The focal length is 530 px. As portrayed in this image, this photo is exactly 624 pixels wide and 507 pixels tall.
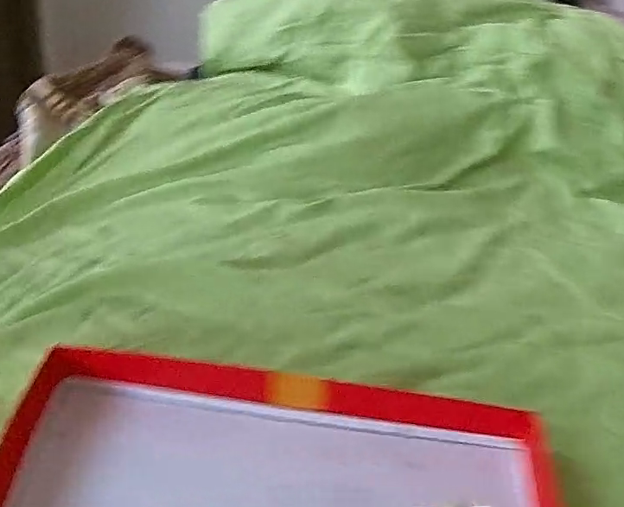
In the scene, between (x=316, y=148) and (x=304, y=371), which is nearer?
(x=304, y=371)

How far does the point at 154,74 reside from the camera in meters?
0.653

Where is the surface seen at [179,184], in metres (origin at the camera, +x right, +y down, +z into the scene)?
(-0.115, -0.063, 0.448)

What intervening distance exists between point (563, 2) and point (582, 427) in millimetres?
561

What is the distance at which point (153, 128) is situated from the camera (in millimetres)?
503

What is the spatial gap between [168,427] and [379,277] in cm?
17.8

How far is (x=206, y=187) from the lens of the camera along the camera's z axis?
0.446 m

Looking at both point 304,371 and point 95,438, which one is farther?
point 304,371

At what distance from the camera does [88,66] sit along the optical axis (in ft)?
2.160

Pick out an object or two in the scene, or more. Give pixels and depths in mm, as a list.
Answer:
- red-rimmed tray [286, 387]: 258 mm

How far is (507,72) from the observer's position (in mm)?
502

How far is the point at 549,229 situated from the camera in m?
0.436

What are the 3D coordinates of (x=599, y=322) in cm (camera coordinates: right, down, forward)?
(20.3, 4.4, 33.7)

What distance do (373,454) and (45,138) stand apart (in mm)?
481

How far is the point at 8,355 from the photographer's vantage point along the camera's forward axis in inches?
11.38

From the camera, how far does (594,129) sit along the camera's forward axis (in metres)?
0.476

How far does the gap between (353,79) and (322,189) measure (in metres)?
0.179

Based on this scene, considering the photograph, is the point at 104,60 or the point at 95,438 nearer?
the point at 95,438
